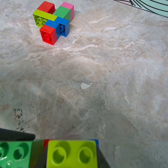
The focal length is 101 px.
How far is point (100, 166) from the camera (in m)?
0.065
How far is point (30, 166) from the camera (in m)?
0.075
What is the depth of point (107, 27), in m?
0.287
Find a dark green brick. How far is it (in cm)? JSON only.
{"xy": [10, 157], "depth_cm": 7.6}
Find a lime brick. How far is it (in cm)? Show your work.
Pixel: (71, 157)
Edges: (46, 159), (97, 159)
Apparent size = 97 - 46 = 51 px
True size ≈ 3.1 cm
Depth = focal length * true size / apparent size = 101 * 3.1 / 51 = 6.1 cm
